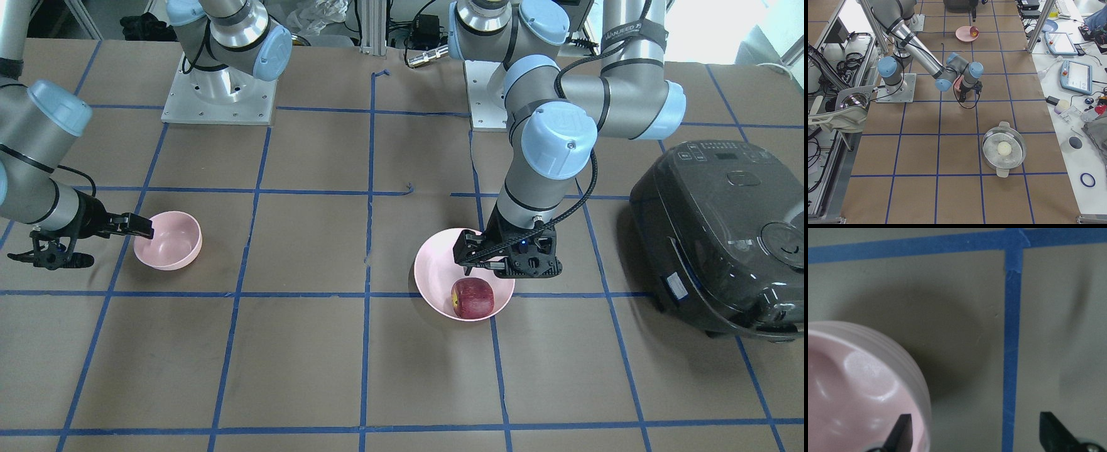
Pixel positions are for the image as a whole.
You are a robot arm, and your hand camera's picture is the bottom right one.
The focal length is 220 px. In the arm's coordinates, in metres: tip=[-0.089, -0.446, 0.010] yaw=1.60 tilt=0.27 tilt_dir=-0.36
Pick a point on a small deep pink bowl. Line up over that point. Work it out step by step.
Small deep pink bowl: at (850, 396)
Spot straight below the gripper: (975, 404)
Offset right in the picture ≈ -0.101 m
Offset up in the picture ≈ 0.009 m
Picture right, in the arm's axes = (cos(yaw), sin(yaw)) = (cos(1.60), sin(1.60)) = (-0.029, 1.000)
Picture up, in the arm's axes = (-sin(yaw), cos(yaw)) = (-1.000, -0.029)
Move = offset right · picture right + offset up · picture up = -0.101 · (-0.029, 1.000) + 0.009 · (-1.000, -0.029) = (-0.006, -0.101) m
New position = tip + move = (-0.089, -0.446) + (-0.006, -0.101) = (-0.095, -0.547) m
Distance to move = √((-0.006)² + (-0.101)²) = 0.101 m
Lined up already (within 0.02 m)? 0.101 ≥ 0.02, so no
